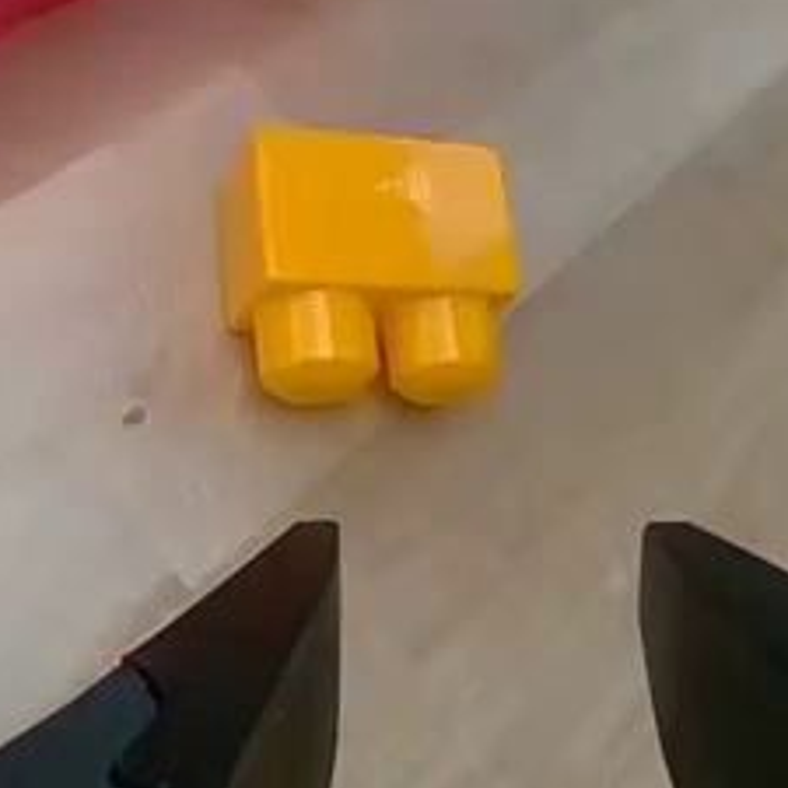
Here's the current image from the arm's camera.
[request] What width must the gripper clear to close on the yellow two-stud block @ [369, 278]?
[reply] 2.7 inches
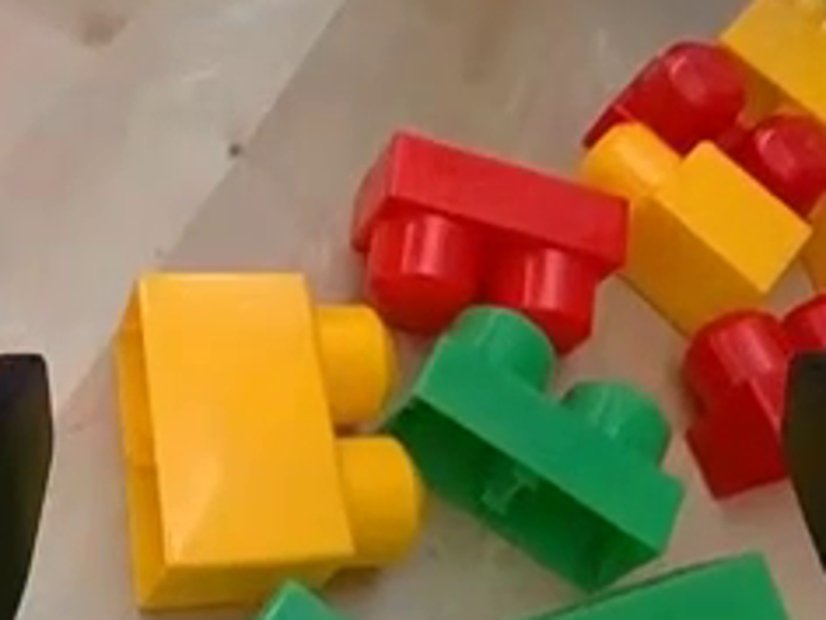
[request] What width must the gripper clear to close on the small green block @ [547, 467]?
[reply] 1.6 inches
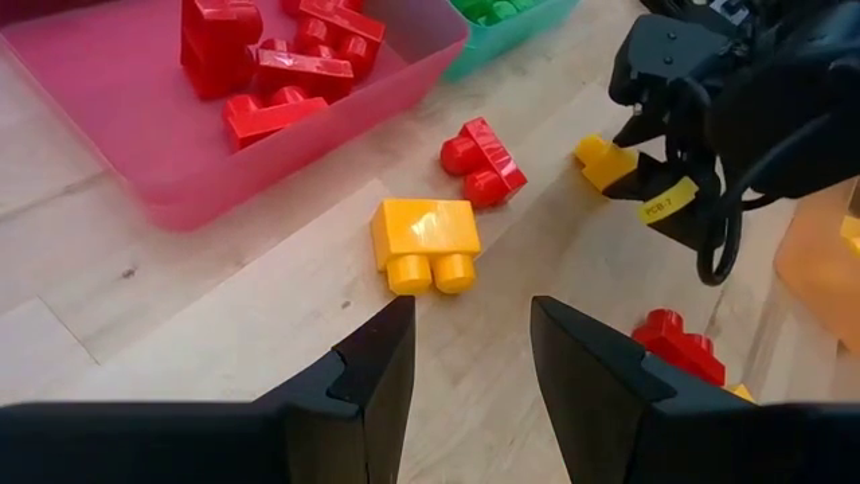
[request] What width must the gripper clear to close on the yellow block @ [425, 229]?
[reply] 2.8 inches
